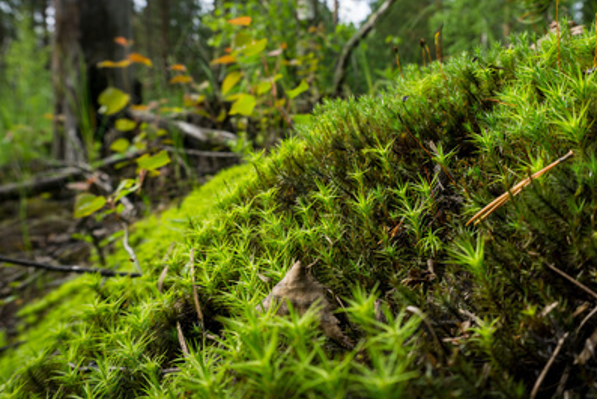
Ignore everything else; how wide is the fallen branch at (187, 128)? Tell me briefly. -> Edge to edge, the fallen branch at (187, 128) spans 3.0 centimetres.
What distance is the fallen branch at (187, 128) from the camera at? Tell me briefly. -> The camera sees the fallen branch at (187, 128) at a depth of 118.7 centimetres.
